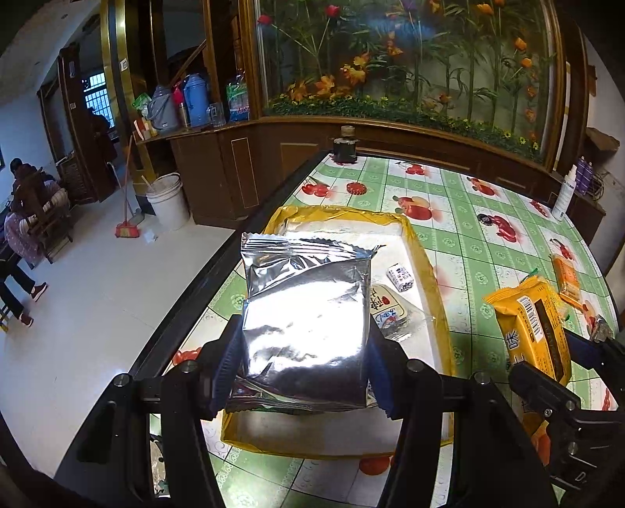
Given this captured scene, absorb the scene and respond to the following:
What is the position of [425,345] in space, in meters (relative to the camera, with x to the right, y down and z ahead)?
(0.126, 0.090, 0.208)

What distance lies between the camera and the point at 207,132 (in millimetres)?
1188

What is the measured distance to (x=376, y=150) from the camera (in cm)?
113.3

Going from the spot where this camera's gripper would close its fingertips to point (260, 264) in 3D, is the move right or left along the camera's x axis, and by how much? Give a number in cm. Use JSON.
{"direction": "left", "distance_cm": 1.9}

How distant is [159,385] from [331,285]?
3.25 inches

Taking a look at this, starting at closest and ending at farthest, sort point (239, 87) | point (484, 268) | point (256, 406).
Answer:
point (256, 406)
point (484, 268)
point (239, 87)

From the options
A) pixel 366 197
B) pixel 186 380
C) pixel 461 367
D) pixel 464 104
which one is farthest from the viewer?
pixel 464 104

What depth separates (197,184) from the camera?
1466 mm

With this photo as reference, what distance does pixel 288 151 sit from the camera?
51.16 inches

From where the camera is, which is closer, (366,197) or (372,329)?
(372,329)

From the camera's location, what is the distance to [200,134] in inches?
47.50

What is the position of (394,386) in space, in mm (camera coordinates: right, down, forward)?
(31, 42, 66)

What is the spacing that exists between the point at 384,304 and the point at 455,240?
0.724ft

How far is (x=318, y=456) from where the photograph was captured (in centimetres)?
11.8

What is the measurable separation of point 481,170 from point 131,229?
2525 millimetres

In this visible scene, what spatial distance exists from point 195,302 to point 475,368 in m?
0.318

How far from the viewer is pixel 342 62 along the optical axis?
91.3 cm

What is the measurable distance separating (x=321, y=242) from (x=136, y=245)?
200.0cm

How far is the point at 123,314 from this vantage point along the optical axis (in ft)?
3.723

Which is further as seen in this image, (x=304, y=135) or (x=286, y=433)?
(x=304, y=135)

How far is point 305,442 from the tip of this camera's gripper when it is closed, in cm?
11.9

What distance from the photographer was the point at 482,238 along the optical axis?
1.075ft

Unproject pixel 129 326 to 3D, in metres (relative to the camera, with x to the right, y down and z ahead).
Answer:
(-0.970, 0.393, 1.074)

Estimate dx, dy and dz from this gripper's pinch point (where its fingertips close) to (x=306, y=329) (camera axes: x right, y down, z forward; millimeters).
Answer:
(3, -4, -32)

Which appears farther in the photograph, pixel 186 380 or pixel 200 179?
pixel 200 179

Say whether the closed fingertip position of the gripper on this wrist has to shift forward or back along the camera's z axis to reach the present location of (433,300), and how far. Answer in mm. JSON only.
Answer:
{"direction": "forward", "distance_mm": 92}

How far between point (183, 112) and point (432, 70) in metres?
1.498
